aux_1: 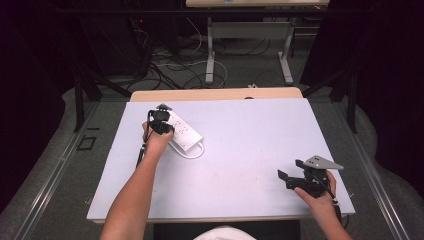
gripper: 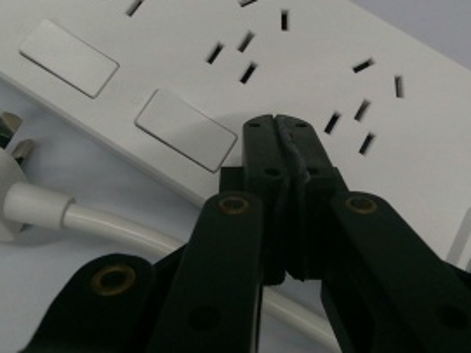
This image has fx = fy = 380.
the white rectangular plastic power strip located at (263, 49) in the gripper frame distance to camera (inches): 5
